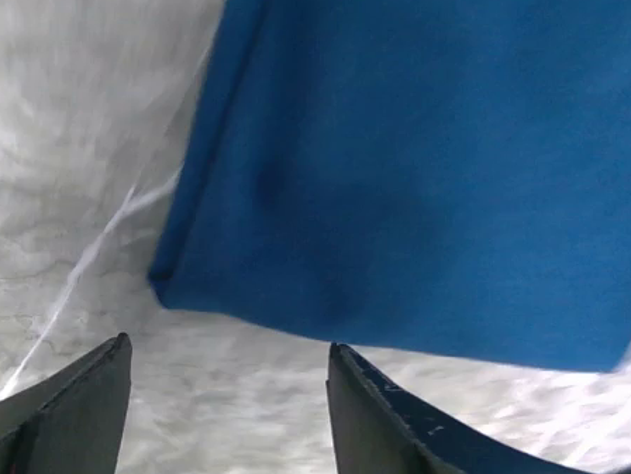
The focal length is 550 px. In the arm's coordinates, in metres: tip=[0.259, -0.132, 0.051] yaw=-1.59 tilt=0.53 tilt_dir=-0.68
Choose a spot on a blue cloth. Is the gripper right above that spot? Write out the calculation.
Blue cloth: at (444, 155)
Going straight down, the gripper lands at: (198, 298)
Gap right in the picture ≈ 0.080 m
Gap up in the picture ≈ 0.042 m
Picture right, in the arm's axes = (cos(yaw), sin(yaw)) = (cos(-1.59), sin(-1.59)) = (-0.019, -1.000)
Picture up, in the arm's axes = (-sin(yaw), cos(yaw)) = (1.000, -0.019)
Move = gap right × picture right + gap up × picture up = 0.080 × (-0.019, -1.000) + 0.042 × (1.000, -0.019) = (0.040, -0.081) m
Target = tip + move = (0.259, -0.132) + (0.040, -0.081) = (0.299, -0.213) m
Distance to move = √(0.040² + (-0.081)²) = 0.090 m
Lined up (within 0.02 m)? 0.090 ≥ 0.02, so no
